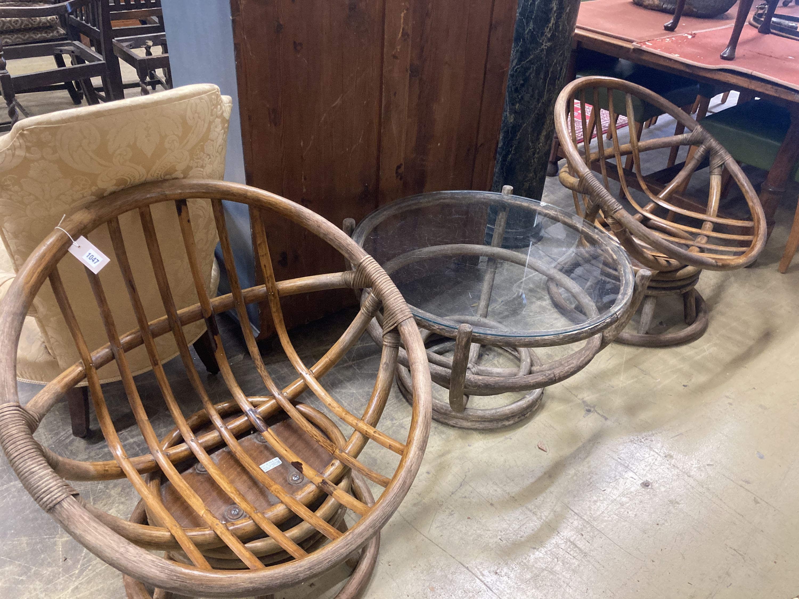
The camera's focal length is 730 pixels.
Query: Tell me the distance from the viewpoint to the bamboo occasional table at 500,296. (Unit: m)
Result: Looks like 1.950 m.
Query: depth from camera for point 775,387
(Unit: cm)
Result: 222.2 cm from the camera.
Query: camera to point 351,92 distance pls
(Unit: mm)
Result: 1942 mm.
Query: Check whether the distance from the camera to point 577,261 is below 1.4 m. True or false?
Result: false
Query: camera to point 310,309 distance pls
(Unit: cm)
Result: Maybe 219.3 cm.
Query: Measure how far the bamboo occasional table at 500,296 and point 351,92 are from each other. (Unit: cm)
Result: About 67.4 cm, straight-line.
